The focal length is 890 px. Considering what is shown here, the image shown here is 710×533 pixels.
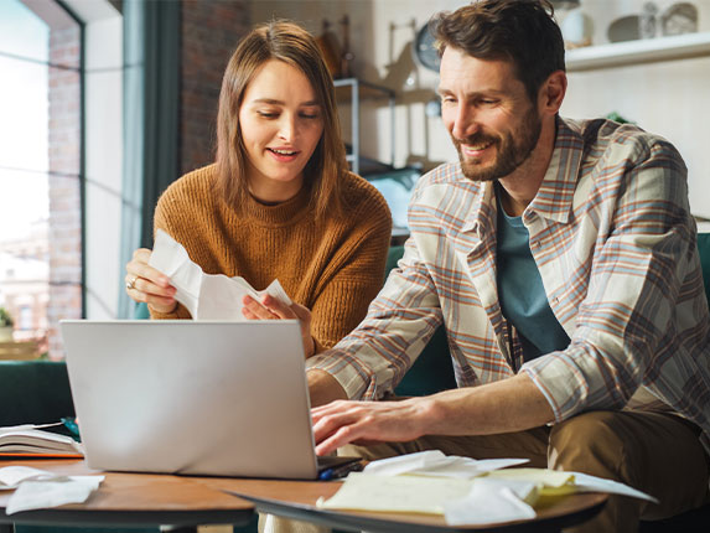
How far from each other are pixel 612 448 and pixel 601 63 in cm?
366

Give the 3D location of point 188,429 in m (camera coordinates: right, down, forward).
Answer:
(-0.19, 0.19, 1.05)

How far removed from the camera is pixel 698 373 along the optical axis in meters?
1.45

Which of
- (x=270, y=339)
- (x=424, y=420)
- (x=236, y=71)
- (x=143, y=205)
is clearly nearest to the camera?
(x=270, y=339)

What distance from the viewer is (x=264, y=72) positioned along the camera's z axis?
6.27 feet

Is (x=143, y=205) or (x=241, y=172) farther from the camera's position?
(x=143, y=205)

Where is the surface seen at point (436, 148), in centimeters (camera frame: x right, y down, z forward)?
(46, -67, 502)

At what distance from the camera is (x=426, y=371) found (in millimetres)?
2213

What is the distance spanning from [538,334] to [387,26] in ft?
12.7

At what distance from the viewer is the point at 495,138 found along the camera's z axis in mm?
1511

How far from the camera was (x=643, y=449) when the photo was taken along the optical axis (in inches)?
49.4

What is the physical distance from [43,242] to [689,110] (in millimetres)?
3343

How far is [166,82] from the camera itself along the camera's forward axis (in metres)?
4.72

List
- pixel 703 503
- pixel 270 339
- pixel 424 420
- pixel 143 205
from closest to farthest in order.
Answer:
pixel 270 339 → pixel 424 420 → pixel 703 503 → pixel 143 205

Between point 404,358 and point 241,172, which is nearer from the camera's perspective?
point 404,358

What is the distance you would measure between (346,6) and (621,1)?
162cm

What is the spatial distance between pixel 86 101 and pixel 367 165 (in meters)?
1.57

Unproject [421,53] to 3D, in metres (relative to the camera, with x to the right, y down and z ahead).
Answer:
(0.37, -1.17, 4.91)

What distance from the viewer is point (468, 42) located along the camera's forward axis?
4.91 feet

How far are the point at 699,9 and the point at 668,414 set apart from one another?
338 cm

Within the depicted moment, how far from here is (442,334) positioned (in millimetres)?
2197

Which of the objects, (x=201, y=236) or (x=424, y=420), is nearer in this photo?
(x=424, y=420)

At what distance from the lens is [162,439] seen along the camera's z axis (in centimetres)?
107
